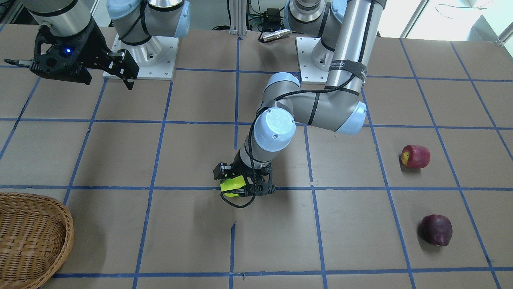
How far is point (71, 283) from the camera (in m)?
0.703
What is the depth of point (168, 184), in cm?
85.1
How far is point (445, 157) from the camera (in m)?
0.941
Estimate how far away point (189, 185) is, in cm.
85.1
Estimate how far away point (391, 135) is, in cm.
97.9
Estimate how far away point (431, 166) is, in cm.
92.0
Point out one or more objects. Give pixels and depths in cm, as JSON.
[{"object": "dark red apple", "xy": [437, 229], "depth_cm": 75.0}, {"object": "aluminium frame post", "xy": [237, 8], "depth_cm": 109.0}]
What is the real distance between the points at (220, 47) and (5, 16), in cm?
213.0
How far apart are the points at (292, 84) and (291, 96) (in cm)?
4.0
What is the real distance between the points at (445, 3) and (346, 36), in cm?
296.9
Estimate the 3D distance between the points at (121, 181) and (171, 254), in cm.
27.6
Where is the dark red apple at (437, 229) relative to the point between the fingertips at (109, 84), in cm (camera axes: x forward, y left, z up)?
14.0, -80.8, -35.8
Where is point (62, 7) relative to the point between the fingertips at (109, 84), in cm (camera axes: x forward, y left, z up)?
-20.9, -4.4, 6.4
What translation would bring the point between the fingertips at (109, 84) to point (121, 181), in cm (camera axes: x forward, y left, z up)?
23.5, 8.8, -24.1
